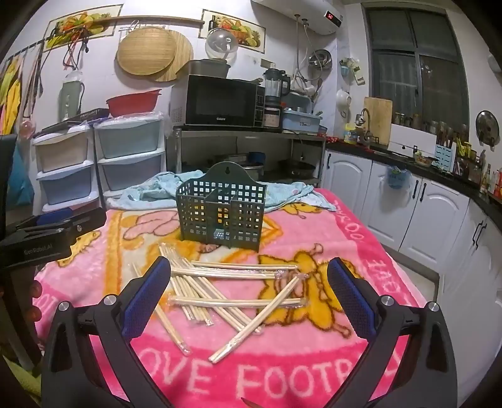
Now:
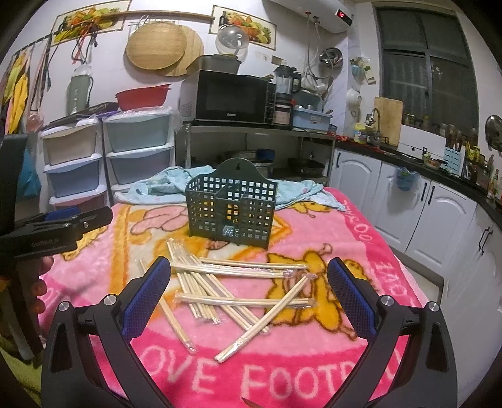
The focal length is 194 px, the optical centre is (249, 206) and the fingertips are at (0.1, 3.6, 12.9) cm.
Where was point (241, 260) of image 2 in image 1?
[232, 263]
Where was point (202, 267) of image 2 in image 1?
[194, 270]
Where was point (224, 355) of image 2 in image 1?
[218, 355]
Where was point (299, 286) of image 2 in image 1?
[290, 286]
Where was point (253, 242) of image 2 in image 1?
[243, 244]
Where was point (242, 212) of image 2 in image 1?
[232, 215]
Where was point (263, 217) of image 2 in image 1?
[253, 220]
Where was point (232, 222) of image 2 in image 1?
[223, 226]
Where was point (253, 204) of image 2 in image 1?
[243, 207]
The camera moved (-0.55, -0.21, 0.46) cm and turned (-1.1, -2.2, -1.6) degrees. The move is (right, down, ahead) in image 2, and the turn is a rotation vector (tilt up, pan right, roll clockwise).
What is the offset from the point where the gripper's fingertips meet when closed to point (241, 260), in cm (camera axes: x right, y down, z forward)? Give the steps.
In image 1: (232, 263)
Lens distortion: small
Without the rotation = (232, 263) rotated by (1.1, 2.2, 1.6) degrees = (238, 258)
Parallax in x = 238 − 241 = -3 px, too small to triangulate
Depth by eye ≈ 34.5 cm
Right of the camera ≈ -1.5 cm
Down from the camera ≈ 10.1 cm
Offset = (right, down, depth) − fingertips = (-1.5, 10.1, 34.5) − (0.1, 3.6, 12.9) = (-1.6, 6.5, 21.6) cm
Is that point where the fingertips would close? no
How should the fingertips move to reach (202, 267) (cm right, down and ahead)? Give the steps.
In image 1: (194, 270)
Lens distortion: small
Without the rotation = (194, 270) rotated by (1.1, 2.2, 1.6) degrees = (201, 264)
Parallax in y = 264 − 267 = -3 px, too small to triangulate
Depth by eye ≈ 30.4 cm
Right of the camera ≈ -7.8 cm
Down from the camera ≈ 10.2 cm
Offset = (right, down, depth) − fingertips = (-7.8, 10.2, 30.4) − (0.1, 3.6, 12.9) = (-7.9, 6.6, 17.5) cm
Is that point where the fingertips would close? no
